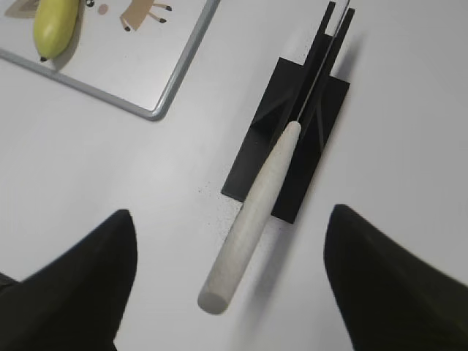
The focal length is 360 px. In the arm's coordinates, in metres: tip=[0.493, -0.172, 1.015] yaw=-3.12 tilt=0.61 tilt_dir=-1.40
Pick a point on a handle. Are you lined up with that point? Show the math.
Handle: pixel (252, 220)
Spot straight below the gripper: (244, 232)
Error right in the picture ~ 0.004 m
Error up in the picture ~ 0.007 m
Picture right, in the arm's axes = (cos(yaw), sin(yaw)) = (cos(-3.12), sin(-3.12)) = (-1.000, -0.022)
Picture up, in the arm's axes = (-sin(yaw), cos(yaw)) = (0.022, -1.000)
Move = error right * picture right + error up * picture up = 0.004 * (-1.000, -0.022) + 0.007 * (0.022, -1.000) = (-0.004, -0.007) m
New position = tip + move = (0.493, -0.172) + (-0.004, -0.007) = (0.489, -0.179) m
Length of the move = sqrt((-0.004)**2 + (-0.007)**2) = 0.008 m
Lined up (within 0.02 m)? 0.008 < 0.02, so yes
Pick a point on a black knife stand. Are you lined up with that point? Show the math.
Black knife stand: pixel (317, 152)
Spot straight below the gripper: (244, 232)
Error right in the picture ~ 0.066 m
Error up in the picture ~ 0.075 m
Picture right, in the arm's axes = (cos(yaw), sin(yaw)) = (cos(-3.12), sin(-3.12)) = (-1.000, -0.022)
Picture up, in the arm's axes = (-sin(yaw), cos(yaw)) = (0.022, -1.000)
Move = error right * picture right + error up * picture up = 0.066 * (-1.000, -0.022) + 0.075 * (0.022, -1.000) = (-0.064, -0.076) m
New position = tip + move = (0.493, -0.172) + (-0.064, -0.076) = (0.429, -0.248) m
Length of the move = sqrt((-0.064)**2 + (-0.076)**2) = 0.099 m
Lined up (within 0.02 m)? 0.099 >= 0.02, so no
